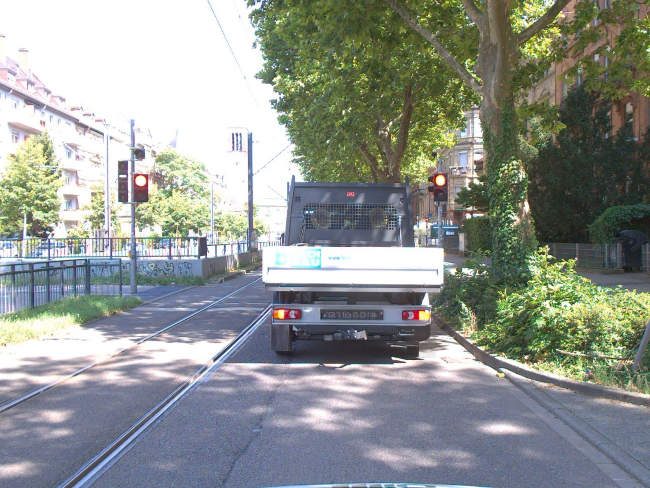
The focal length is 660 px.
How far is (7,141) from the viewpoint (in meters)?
64.1

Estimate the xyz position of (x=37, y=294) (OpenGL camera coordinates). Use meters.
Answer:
(-5.56, -0.94, -12.93)

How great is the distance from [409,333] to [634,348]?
2.66 m

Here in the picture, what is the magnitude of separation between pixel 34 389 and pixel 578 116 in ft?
83.6

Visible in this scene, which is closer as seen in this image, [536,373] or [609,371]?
[609,371]

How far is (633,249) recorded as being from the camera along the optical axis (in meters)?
22.7

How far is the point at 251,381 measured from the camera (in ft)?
23.7

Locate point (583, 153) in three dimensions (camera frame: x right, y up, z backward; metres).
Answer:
(10.68, 3.55, -26.76)

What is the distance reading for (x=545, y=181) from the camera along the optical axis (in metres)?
27.1

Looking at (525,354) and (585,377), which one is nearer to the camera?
(585,377)

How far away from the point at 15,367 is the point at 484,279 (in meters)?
7.81

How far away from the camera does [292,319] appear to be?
797 centimetres

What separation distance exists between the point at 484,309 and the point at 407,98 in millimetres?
19307

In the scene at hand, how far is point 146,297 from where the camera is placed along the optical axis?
658 inches

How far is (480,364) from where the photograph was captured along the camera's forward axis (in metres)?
7.94

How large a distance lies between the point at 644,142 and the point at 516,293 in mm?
21245

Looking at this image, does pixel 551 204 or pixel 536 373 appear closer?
pixel 536 373

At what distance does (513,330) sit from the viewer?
8459 millimetres

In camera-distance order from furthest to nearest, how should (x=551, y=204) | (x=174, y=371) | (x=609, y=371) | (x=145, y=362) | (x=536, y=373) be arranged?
(x=551, y=204) > (x=145, y=362) > (x=174, y=371) > (x=536, y=373) > (x=609, y=371)

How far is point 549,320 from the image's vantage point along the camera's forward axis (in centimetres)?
756

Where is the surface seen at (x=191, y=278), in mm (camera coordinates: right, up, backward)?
(-4423, -1091, -22012)

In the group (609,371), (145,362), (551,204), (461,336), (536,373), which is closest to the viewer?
(609,371)

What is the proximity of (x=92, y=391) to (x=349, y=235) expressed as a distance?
14.8 feet
